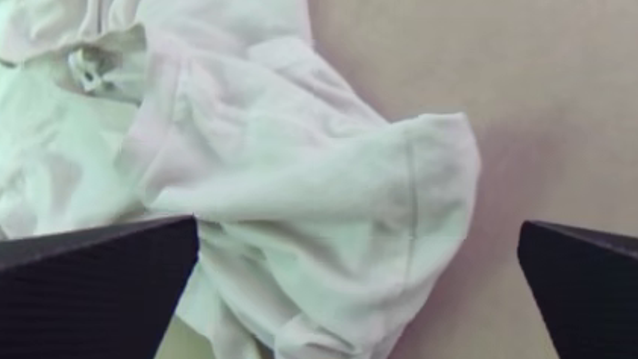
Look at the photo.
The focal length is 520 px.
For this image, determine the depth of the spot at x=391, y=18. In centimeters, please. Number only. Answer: 25.4
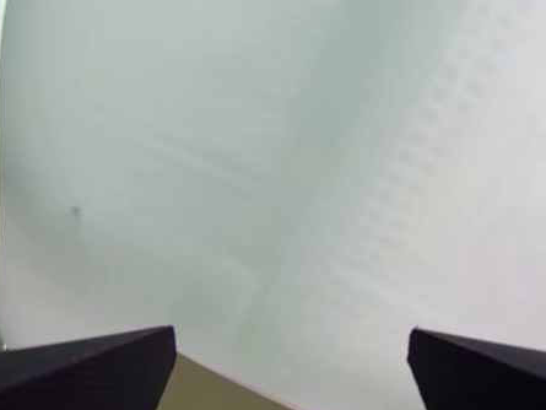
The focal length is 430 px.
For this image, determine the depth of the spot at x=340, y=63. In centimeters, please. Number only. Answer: 40.8
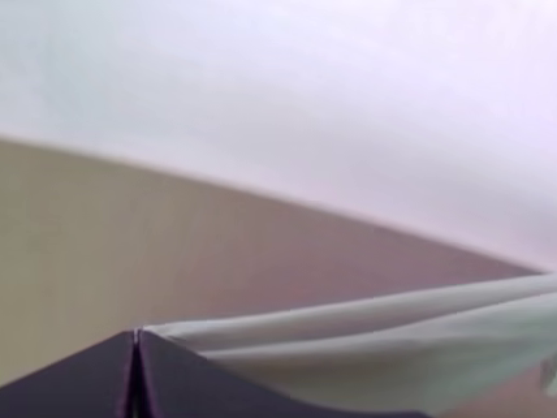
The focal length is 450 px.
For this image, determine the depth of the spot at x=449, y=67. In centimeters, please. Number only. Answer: 48.7
